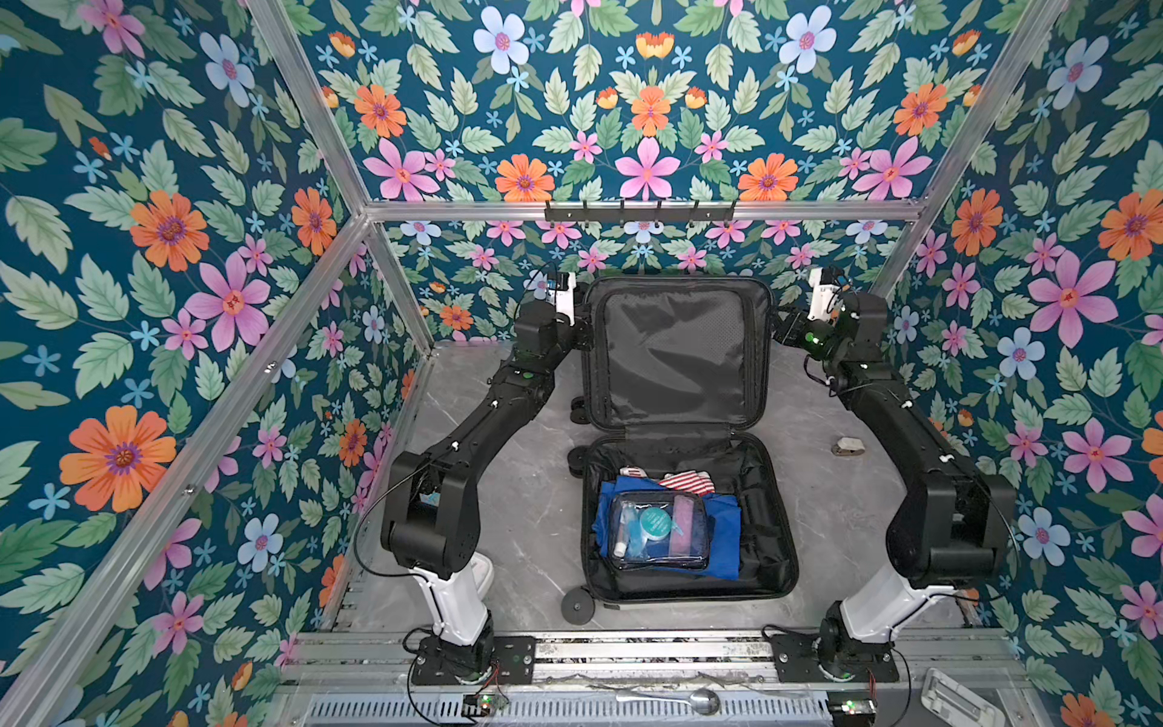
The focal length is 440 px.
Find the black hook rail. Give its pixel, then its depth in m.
(584, 213), 0.931 m
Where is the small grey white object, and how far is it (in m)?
(841, 447), 0.990 m
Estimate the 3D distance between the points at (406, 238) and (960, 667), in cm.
134.8
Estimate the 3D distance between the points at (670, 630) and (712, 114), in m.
0.94
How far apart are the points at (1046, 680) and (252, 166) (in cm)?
148.9
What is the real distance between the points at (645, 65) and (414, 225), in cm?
57.7
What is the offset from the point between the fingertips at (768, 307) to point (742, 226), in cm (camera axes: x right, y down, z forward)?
-0.7, -20.8, 14.6
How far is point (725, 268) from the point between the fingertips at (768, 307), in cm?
27.3
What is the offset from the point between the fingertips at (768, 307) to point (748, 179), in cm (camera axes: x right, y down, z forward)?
-1.9, -27.4, 6.1
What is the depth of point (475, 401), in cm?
110.7
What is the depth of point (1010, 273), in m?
0.76
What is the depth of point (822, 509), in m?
0.93
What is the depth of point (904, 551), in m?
0.50
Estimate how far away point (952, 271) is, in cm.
89.5
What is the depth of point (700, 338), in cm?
89.9
